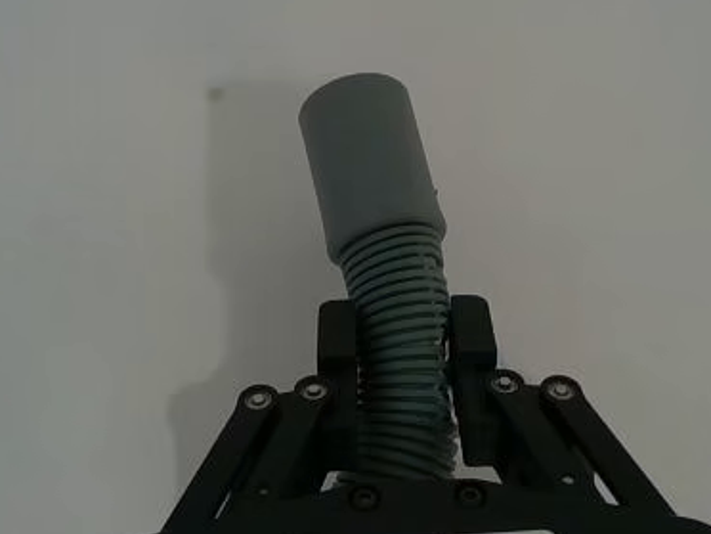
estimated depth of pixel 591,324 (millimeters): 195
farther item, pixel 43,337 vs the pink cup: pink cup not found
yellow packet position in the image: not found
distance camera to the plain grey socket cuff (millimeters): 169
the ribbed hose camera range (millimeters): 161
